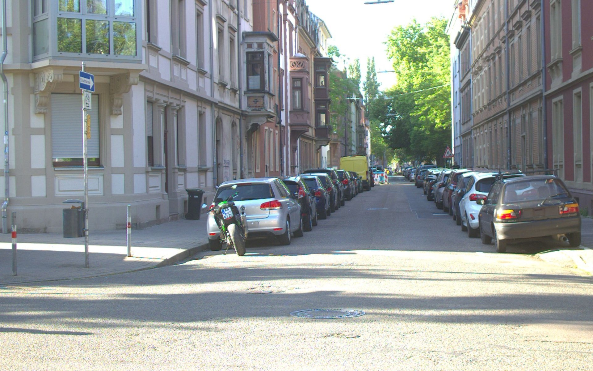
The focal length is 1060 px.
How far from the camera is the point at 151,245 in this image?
22.8 metres

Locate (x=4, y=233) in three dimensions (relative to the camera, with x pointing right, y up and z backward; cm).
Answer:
(-687, -121, -2510)

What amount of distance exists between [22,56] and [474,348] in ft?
60.6

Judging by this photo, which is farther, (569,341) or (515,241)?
(515,241)

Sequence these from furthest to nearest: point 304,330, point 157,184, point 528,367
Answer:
point 157,184 > point 304,330 > point 528,367

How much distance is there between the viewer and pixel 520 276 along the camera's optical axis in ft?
52.3

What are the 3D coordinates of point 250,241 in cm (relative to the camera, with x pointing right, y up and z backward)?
(-83, -112, -1993)

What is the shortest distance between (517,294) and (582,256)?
18.2ft

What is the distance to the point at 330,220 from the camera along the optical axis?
110ft

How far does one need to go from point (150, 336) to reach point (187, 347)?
29.8 inches

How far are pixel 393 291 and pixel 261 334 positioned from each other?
4.10 meters

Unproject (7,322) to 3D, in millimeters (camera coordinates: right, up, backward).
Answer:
(-3074, -1491, -11321)

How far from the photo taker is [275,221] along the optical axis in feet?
72.4

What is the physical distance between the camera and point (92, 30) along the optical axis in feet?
80.4

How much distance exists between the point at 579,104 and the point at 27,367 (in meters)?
27.4

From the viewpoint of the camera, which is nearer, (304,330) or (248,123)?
(304,330)

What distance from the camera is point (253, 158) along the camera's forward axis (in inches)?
1780

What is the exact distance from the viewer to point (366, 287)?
14339 millimetres

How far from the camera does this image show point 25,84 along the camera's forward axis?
82.2ft

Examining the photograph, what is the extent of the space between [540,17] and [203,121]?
15.2 metres

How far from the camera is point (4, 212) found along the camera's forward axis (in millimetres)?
25124

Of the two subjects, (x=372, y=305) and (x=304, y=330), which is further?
(x=372, y=305)

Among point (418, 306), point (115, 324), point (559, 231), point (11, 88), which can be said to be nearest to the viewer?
point (115, 324)
